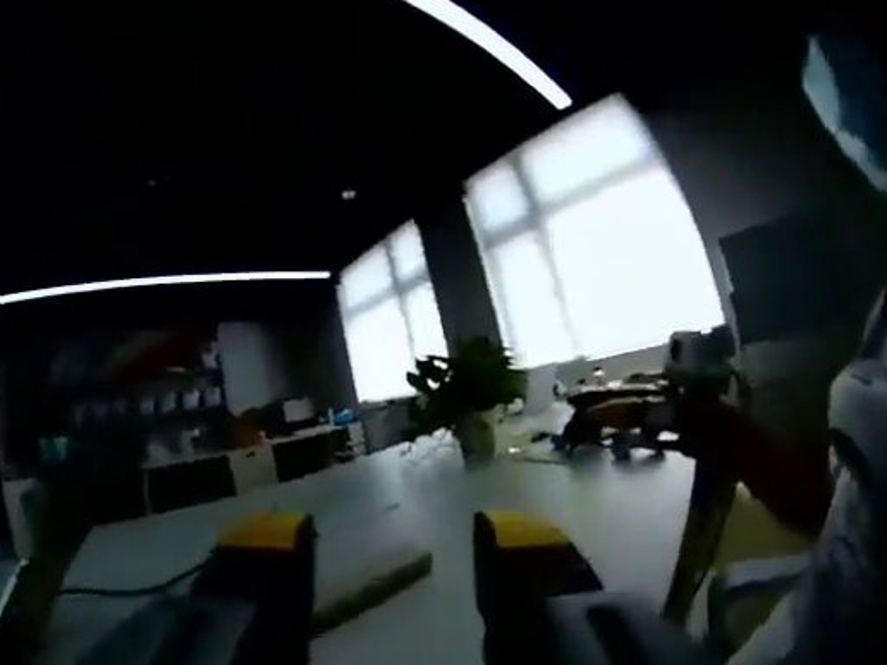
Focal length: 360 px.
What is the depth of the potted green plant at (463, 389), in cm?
114.1
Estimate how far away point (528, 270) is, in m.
2.603
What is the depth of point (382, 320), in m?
4.064
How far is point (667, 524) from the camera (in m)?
0.326
